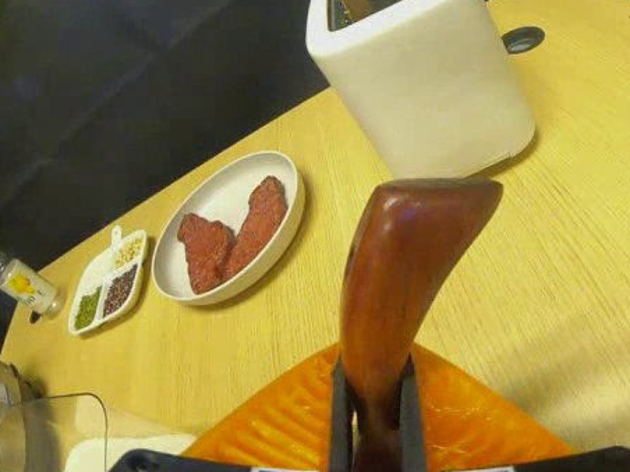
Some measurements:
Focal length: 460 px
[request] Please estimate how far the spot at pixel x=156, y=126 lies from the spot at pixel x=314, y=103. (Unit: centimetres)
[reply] 32.2
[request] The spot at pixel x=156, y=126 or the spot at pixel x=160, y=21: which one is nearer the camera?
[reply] spot at pixel x=160, y=21
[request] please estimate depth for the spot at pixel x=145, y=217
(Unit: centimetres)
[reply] 64.3
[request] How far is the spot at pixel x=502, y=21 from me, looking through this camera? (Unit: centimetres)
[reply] 41.3
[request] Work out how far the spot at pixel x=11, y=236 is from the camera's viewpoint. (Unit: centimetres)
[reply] 79.4
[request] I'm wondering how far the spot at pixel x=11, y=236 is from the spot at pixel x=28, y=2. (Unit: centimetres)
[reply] 52.9
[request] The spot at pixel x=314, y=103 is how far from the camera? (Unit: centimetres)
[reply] 55.1
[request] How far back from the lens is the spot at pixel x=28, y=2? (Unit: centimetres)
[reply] 53.1
